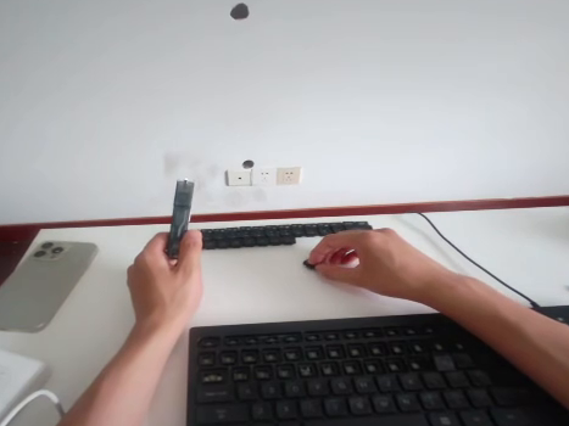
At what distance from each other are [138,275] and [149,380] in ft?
0.404

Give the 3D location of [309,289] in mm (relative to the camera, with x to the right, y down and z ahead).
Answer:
(25, 110, 402)

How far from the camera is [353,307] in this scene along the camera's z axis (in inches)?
15.01

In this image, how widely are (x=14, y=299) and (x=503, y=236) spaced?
597 millimetres

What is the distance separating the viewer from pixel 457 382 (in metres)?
0.308

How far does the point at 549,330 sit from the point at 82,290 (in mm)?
438

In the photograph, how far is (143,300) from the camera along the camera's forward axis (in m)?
0.328

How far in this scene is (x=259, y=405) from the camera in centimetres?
27.7

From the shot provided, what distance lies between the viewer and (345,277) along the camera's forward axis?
0.395 meters

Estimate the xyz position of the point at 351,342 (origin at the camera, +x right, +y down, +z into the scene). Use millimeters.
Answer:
(61, 158, 341)

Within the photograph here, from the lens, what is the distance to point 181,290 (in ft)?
1.073

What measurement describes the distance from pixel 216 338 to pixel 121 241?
0.231 m

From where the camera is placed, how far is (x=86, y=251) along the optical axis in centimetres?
44.6

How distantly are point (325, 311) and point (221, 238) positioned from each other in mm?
182

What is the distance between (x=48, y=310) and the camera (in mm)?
365

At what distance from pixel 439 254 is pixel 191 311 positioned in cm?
31.3

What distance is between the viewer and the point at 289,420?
0.268m

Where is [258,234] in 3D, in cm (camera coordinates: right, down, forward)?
(-3.6, 3.8, 48.8)
